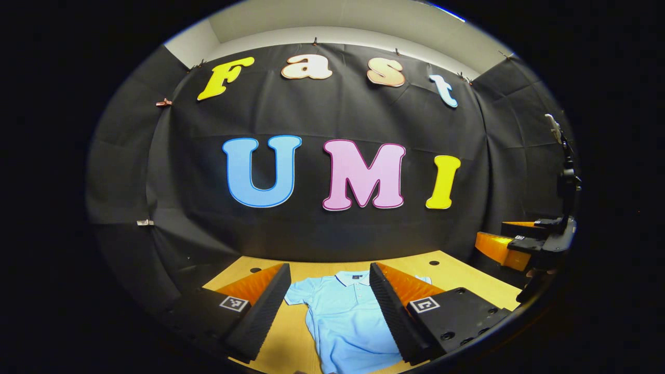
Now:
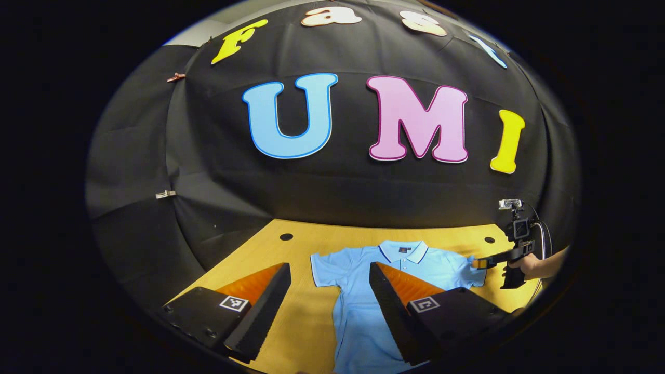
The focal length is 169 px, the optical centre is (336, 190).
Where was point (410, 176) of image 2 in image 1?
[355, 221]
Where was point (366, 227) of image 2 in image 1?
[322, 262]
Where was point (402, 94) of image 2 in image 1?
[350, 155]
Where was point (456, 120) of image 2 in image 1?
[394, 174]
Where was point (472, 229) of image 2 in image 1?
[416, 257]
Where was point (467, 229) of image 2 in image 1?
[411, 257]
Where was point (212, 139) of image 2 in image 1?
[191, 179]
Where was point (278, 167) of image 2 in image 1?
[248, 213]
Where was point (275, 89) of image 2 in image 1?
[251, 145]
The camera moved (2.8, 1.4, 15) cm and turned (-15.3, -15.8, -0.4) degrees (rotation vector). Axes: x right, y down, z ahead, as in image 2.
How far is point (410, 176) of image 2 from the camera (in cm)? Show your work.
In image 1: (355, 221)
Lens distortion: small
With the camera's turn undone = (355, 221) rotated by (15.3, 15.8, 0.4) degrees = (405, 176)
Shift in x = 405 − 410 = -5 px, too small to triangulate
Depth by eye ≈ 49.3 cm
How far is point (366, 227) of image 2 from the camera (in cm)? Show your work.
In image 1: (322, 262)
Lens distortion: too large to triangulate
Depth by eye ≈ 65.2 cm
